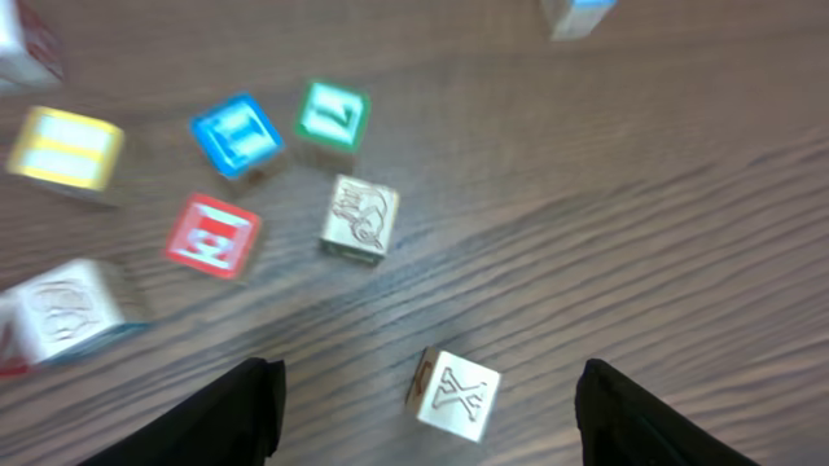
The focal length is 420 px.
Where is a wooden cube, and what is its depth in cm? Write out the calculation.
Location: (68, 148)
Endpoints: (60, 192), (79, 116)
Apparent size = √((79 − 60)² + (192 − 116)²) = 78 px
True size ≈ 3.3 cm
Distance from the camera = focal length × true size ÷ apparent size = 420 × 3.3 ÷ 78 = 17.8 cm
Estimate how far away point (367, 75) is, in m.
0.24
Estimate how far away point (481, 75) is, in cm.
25.3
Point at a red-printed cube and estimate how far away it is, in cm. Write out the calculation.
Location: (211, 241)
Endpoints: (176, 223), (250, 250)
Apparent size = √((250 − 176)² + (250 − 223)²) = 79 px
True size ≈ 3.2 cm
Distance from the camera = focal length × true size ÷ apparent size = 420 × 3.2 ÷ 79 = 17.0 cm
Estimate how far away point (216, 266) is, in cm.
17.5
